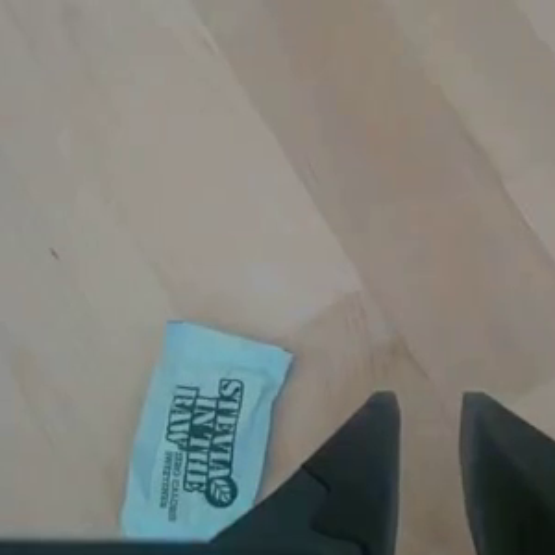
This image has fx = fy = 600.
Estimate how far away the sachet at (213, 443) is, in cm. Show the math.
True size: about 3.5 cm
Opposite edges: (137, 424), (266, 457)
Size in the image = sqrt((266 - 137)^2 + (457 - 424)^2) = 133 px
Depth = focal length * true size / size in the image = 600 * 3.5 / 133 = 15.8 cm
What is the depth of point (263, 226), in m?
0.166
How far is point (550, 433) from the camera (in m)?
0.161
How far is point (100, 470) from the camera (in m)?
0.157
